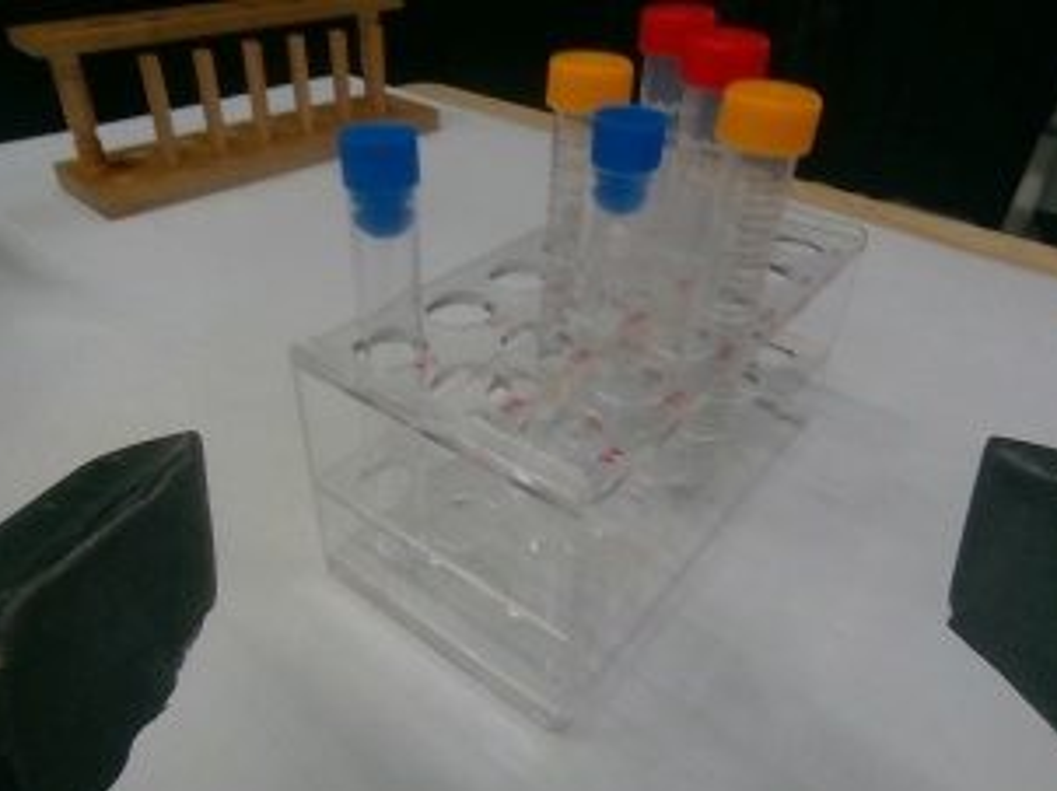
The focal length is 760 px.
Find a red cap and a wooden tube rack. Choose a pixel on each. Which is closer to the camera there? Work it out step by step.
Red cap: at (729, 50), depth ≈ 18.2 cm
Wooden tube rack: at (145, 176), depth ≈ 41.8 cm
Depths: 18.2 < 41.8
Answer: red cap
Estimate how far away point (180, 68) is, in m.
0.673
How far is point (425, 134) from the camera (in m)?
0.533
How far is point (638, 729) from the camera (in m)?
0.176
